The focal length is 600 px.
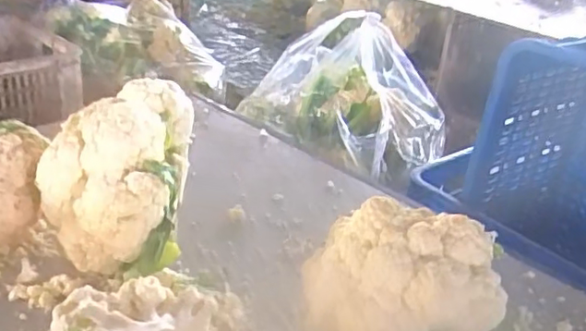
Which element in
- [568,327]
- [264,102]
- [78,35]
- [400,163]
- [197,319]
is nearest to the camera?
[197,319]

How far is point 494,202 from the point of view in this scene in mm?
934

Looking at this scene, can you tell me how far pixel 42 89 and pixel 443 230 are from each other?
1.07m

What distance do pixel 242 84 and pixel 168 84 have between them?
1442mm

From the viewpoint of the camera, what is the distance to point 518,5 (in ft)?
6.40

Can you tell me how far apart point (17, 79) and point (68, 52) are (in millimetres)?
130

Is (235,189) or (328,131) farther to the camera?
(328,131)

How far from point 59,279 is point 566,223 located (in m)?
0.85

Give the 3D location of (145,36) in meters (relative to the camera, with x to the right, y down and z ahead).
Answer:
(-0.375, -0.327, 1.562)

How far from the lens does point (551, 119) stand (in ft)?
3.14

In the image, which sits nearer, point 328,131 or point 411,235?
point 411,235

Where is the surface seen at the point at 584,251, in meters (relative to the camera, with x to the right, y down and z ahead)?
(0.510, 0.151, 1.034)

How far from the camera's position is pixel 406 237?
1.593ft

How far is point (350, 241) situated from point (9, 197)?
32.6 cm

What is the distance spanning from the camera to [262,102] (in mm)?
1194

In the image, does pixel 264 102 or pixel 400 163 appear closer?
pixel 400 163

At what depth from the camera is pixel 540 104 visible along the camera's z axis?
91.3 cm

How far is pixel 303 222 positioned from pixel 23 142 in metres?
0.31

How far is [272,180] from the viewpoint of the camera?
0.81m

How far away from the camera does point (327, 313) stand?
1.637ft

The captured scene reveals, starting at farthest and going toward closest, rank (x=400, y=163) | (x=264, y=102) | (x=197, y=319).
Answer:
1. (x=264, y=102)
2. (x=400, y=163)
3. (x=197, y=319)

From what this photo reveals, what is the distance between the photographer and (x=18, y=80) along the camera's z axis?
125.9 centimetres

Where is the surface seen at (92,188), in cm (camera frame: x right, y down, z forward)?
(-17.5, 2.0, 53.6)
